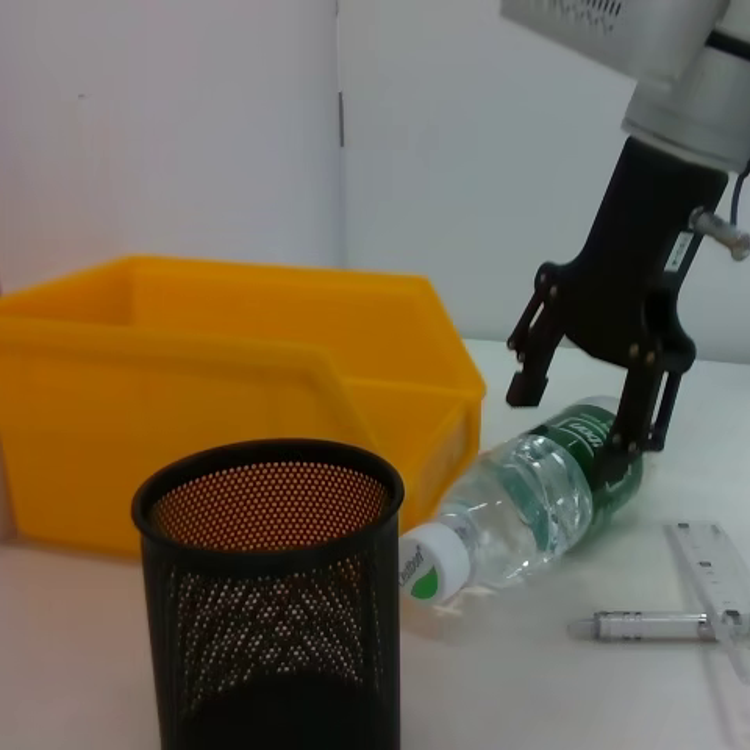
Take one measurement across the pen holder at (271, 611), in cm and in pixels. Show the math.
Physical size ≈ 7.3 cm
Edges: (146, 594), (397, 594)
Apparent size = 397 - 146 = 251 px
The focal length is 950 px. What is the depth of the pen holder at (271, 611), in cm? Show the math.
Depth = focal length · physical size / apparent size = 950 · 7.3 / 251 = 27.6 cm
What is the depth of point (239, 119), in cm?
65.8
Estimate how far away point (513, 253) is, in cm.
79.7
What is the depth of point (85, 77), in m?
0.502
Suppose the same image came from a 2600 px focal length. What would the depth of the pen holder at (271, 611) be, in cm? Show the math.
Depth = focal length · physical size / apparent size = 2600 · 7.3 / 251 = 75.6 cm
